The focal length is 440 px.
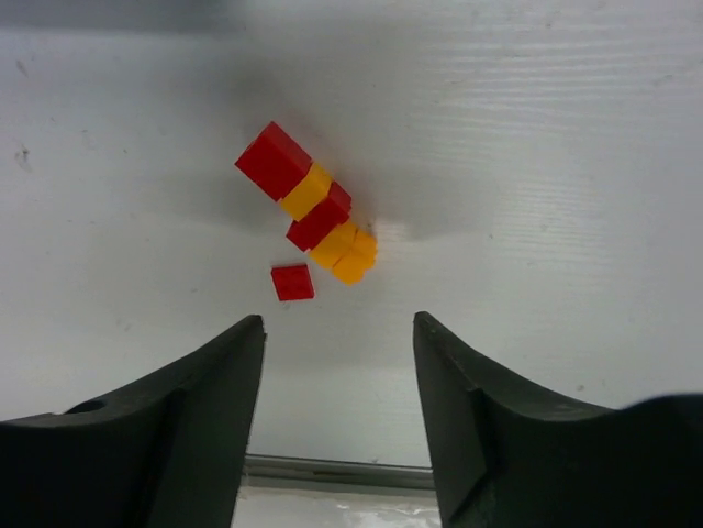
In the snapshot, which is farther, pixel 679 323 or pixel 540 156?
pixel 679 323

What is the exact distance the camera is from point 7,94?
156mm

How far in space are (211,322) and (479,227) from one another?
0.13 m

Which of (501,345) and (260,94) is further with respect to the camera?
(501,345)

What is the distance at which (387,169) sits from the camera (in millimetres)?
161

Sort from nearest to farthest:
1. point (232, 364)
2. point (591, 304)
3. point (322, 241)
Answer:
point (232, 364) → point (322, 241) → point (591, 304)

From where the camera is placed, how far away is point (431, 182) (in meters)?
0.16

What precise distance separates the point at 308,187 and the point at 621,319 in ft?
0.49

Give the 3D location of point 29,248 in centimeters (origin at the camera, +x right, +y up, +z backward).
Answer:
(-14.5, 0.9, -19.2)

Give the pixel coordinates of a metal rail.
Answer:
(330, 471)

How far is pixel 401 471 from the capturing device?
0.857ft

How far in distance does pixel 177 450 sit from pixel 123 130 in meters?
0.13

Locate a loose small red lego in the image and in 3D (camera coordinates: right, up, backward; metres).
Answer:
[292, 281], at (-0.026, -0.006, -0.189)

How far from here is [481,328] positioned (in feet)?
0.65

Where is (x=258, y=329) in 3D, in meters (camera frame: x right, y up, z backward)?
(-0.030, -0.020, -0.139)

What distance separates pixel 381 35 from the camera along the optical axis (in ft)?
0.45

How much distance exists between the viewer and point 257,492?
0.28m

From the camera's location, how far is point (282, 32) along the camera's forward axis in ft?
0.46

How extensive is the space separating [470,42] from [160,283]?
159 mm
